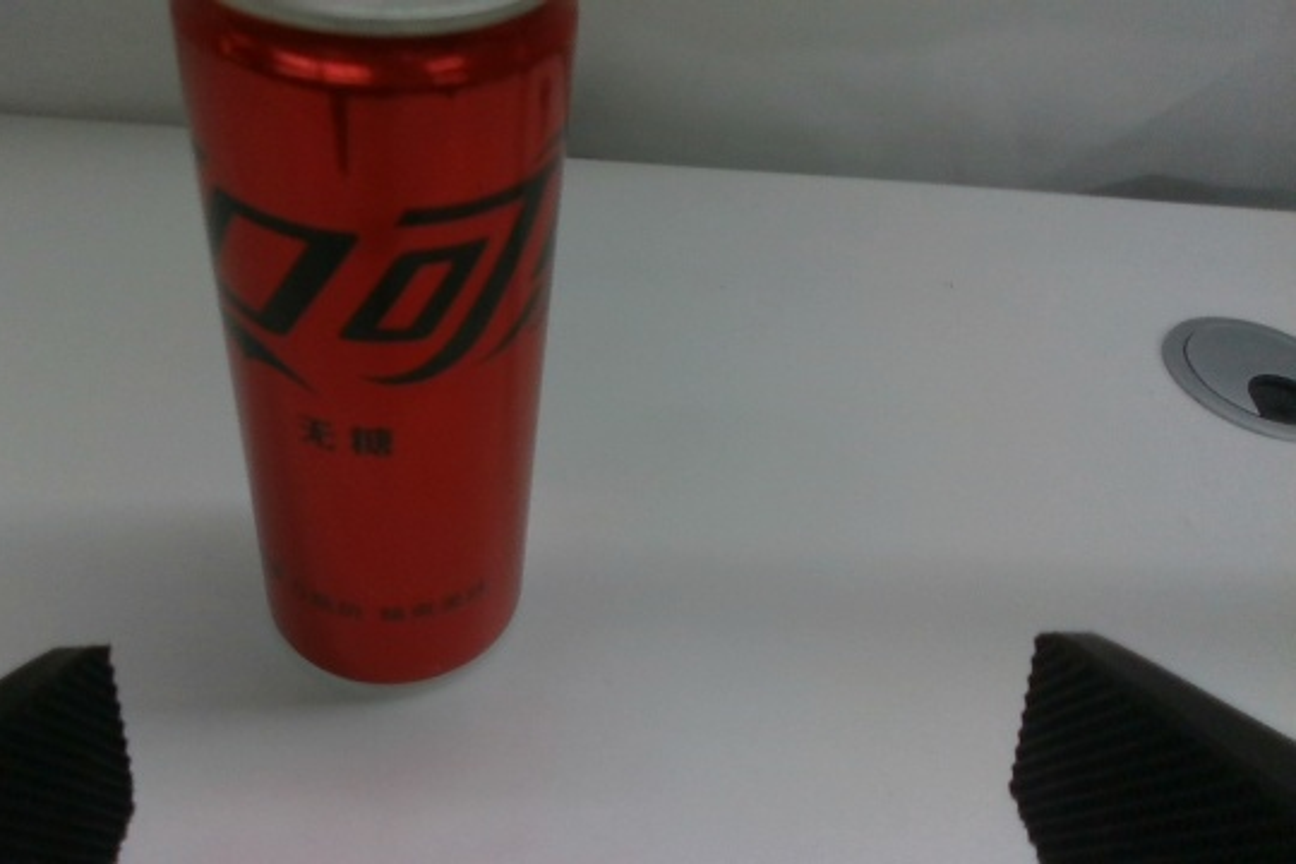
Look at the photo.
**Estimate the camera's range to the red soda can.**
0.141 m

